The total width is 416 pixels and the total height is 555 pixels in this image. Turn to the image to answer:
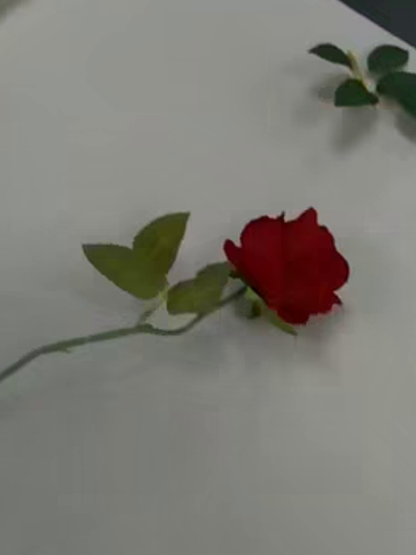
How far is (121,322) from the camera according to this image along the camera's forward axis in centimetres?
46.3

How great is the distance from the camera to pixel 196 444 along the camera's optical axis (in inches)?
16.47

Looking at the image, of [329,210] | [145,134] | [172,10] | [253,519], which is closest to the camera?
[253,519]

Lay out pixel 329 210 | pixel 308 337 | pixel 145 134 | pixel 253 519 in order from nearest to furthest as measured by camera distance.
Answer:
pixel 253 519 < pixel 308 337 < pixel 329 210 < pixel 145 134

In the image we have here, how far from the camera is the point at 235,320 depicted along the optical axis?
0.454 m

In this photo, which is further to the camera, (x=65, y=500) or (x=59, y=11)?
(x=59, y=11)

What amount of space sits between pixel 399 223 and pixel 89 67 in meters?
0.311

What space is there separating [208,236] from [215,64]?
175mm

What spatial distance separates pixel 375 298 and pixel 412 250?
4.9 cm

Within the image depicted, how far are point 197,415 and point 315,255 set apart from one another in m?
0.136

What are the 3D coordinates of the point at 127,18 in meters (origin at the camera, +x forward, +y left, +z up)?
(0.597, 0.076, 0.245)

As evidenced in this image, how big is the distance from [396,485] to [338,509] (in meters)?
0.040

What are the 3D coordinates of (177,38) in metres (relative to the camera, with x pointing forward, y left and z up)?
(0.579, 0.028, 0.219)

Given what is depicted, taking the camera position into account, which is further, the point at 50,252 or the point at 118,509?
the point at 50,252

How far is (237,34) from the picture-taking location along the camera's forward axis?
0.574m

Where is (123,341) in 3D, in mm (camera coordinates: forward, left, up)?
(456, 62, -46)

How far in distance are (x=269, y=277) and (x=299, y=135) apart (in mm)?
174

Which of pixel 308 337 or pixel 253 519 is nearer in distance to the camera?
pixel 253 519

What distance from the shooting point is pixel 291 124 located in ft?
1.720

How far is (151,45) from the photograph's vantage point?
1.898 feet

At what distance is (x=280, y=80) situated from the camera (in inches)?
21.49

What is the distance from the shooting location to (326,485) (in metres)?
0.398

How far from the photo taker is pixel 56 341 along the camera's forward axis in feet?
1.514
